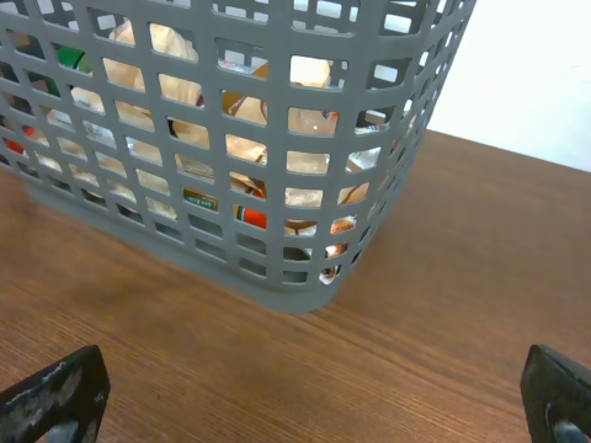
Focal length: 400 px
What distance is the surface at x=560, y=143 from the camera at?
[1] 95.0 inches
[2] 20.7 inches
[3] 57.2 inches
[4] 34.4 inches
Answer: 2
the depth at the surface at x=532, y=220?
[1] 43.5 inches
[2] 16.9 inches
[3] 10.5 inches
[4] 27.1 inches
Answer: 2
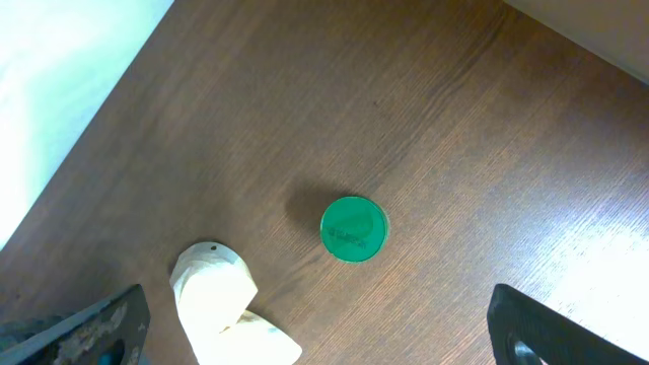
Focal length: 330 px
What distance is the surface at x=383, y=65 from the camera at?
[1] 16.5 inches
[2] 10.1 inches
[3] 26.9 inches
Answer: 1
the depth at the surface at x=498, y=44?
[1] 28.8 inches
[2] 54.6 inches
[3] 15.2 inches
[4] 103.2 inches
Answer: 3
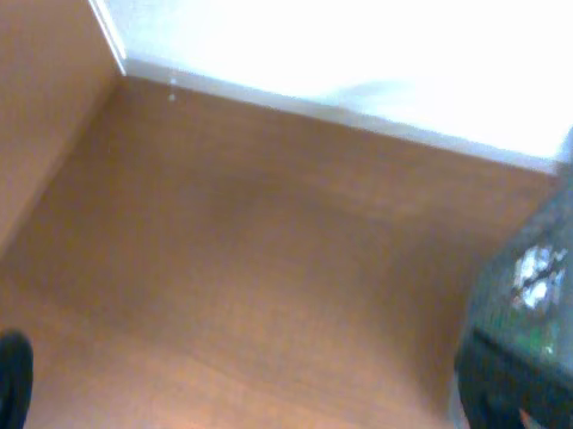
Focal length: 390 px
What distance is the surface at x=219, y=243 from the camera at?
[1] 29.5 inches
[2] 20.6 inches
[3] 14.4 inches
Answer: 2
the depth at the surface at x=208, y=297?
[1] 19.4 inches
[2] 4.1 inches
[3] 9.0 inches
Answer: 1
